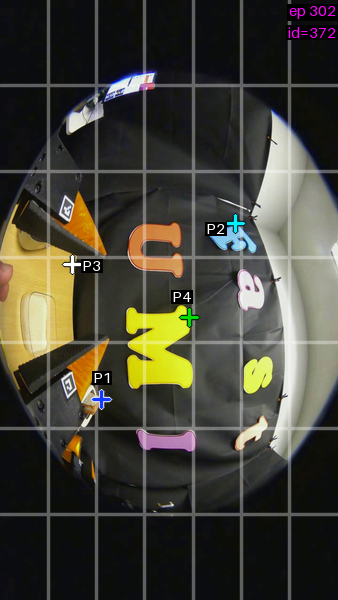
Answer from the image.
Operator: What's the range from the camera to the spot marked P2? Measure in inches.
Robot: 31.8
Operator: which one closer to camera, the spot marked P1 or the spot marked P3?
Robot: spot marked P1
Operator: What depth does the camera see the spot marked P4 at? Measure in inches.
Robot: 23.2
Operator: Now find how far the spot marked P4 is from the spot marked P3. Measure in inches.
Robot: 26.8
